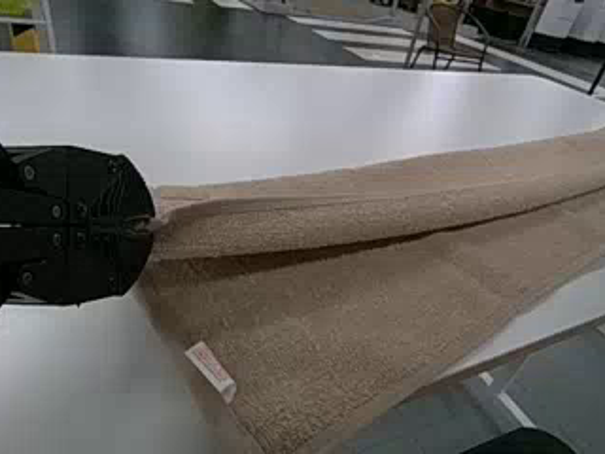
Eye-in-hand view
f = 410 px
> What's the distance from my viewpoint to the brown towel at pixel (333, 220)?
0.290 meters.
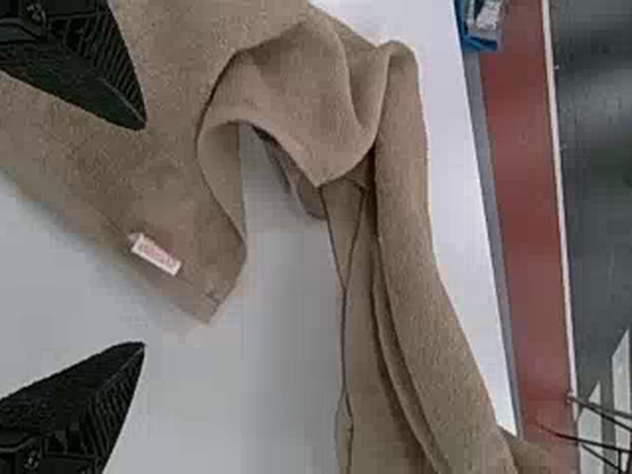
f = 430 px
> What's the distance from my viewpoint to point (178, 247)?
0.254 meters.
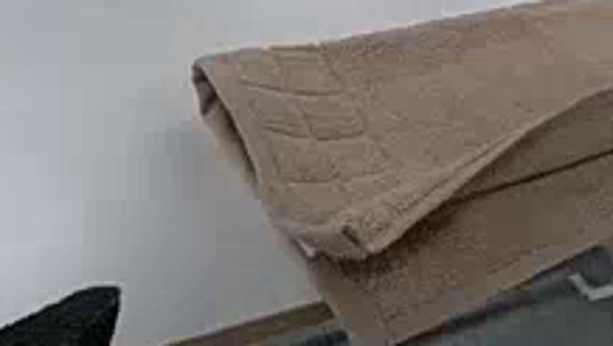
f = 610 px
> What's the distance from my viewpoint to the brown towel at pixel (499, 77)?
0.335 meters.
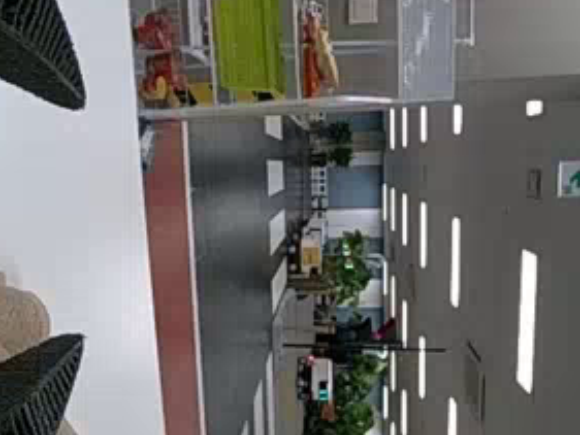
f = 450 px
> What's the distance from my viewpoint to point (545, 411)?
3.826 meters.
